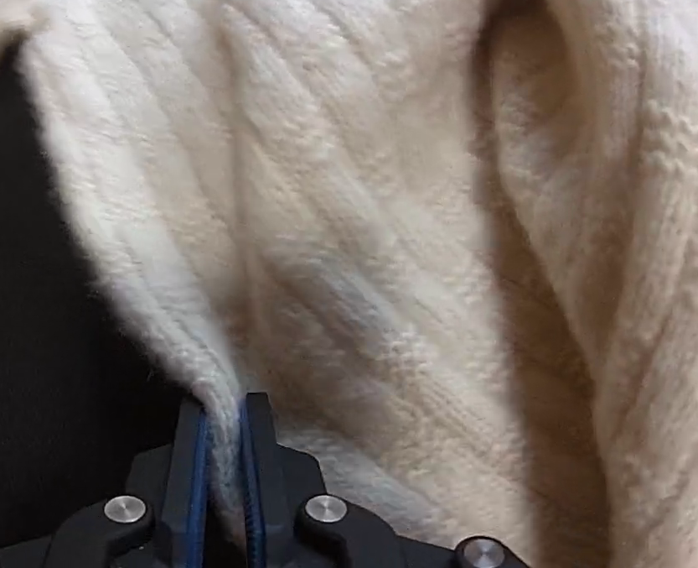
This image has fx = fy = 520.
**Which one is closer to the lens, the spot at (81, 560) or the spot at (108, 424), in this image?**
spot at (81, 560)

**Tell me the distance from the camera to the spot at (411, 185). In centimetres, please.**
13.4

**Please estimate how far the spot at (315, 168) lies from the cream knitted sweater at (401, 154). In centimetres, please.**
2.5

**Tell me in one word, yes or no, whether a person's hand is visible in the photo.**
No

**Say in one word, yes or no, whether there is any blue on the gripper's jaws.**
Yes

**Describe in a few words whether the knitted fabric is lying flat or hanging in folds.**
Hanging in loose folds

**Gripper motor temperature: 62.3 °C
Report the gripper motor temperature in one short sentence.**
The gripper motor temperature is 62.3 °C.

